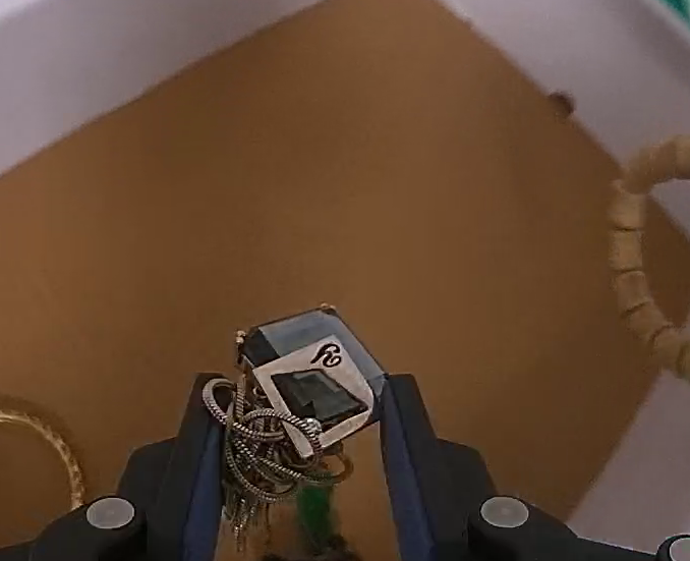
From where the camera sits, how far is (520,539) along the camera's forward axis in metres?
0.07

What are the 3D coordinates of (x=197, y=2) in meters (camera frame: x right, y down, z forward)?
(-0.069, -0.132, 0.272)

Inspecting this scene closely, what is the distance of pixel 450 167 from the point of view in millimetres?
334

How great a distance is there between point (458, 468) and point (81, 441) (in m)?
0.18

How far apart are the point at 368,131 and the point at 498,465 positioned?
0.18 m

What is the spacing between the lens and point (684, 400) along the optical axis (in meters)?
0.27

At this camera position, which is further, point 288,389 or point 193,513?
point 288,389

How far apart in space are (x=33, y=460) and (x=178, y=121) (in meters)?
0.17

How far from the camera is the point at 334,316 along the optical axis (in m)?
0.13

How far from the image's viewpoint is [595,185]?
36.2 cm

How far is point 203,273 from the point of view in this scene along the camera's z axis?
270mm

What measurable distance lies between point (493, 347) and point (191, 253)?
148 millimetres

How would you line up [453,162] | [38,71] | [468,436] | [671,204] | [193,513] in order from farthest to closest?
[671,204], [453,162], [468,436], [38,71], [193,513]

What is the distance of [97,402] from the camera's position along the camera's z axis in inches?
9.23

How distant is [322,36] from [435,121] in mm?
83

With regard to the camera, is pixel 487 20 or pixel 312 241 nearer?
pixel 312 241

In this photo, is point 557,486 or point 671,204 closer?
point 557,486

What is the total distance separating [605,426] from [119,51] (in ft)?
0.98

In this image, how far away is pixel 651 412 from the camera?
297mm

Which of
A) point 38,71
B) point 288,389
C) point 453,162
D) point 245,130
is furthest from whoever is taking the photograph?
point 453,162

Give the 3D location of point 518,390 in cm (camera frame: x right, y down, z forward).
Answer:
(8.3, 5.3, 29.1)

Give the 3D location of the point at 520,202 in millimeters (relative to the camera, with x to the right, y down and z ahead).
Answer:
(98, -42, 339)

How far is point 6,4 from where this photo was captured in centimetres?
18.7
